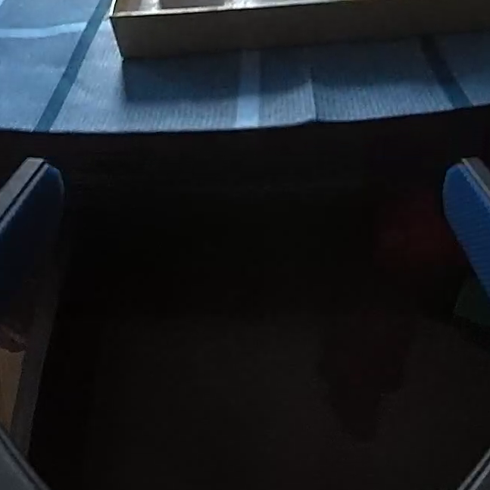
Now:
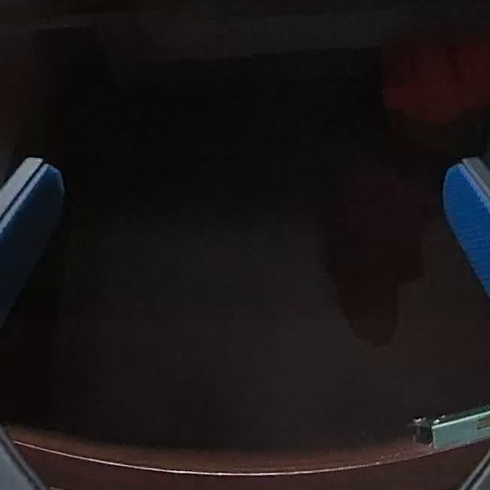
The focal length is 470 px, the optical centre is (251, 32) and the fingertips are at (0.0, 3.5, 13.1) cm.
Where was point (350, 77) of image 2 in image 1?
[350, 214]
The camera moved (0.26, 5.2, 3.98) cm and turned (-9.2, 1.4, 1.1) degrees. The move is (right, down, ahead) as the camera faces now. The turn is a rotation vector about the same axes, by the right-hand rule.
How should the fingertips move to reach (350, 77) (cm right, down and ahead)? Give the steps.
Match in image 1: (350, 214)
Lens distortion: too large to triangulate
Depth by eye ≈ 31.3 cm
Right of the camera = (x - centre x) * depth / focal length = (350 - 251) * 31.3 / 470 = 6.6 cm
Down from the camera = (y - centre y) * depth / focal length = (77 - 32) * 31.3 / 470 = 3.0 cm
Offset = (right, down, depth) - fingertips = (6.6, 3.0, 31.3) - (0.0, 3.5, 13.1) = (6.6, -0.5, 18.2) cm
Between the fingers? no
